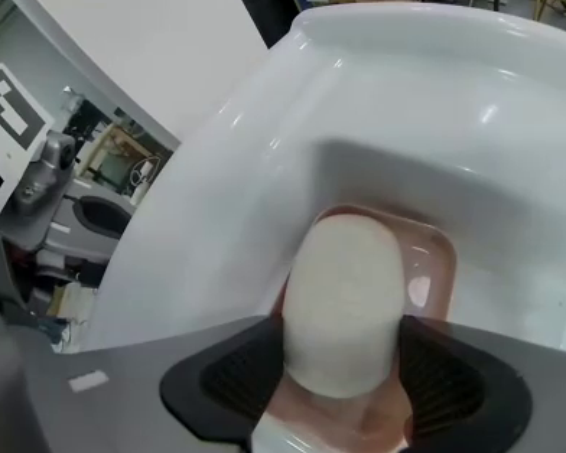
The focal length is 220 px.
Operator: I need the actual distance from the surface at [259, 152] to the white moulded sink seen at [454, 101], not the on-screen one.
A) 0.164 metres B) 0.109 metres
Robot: B
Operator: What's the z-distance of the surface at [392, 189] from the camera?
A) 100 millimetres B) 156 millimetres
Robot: A
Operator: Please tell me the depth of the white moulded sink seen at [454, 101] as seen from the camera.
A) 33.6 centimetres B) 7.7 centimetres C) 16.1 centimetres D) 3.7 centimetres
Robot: B
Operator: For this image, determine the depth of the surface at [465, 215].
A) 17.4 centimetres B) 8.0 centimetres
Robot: B
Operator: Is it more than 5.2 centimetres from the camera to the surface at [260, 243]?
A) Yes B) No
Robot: A
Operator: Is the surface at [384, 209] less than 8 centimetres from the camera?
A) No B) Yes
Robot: A
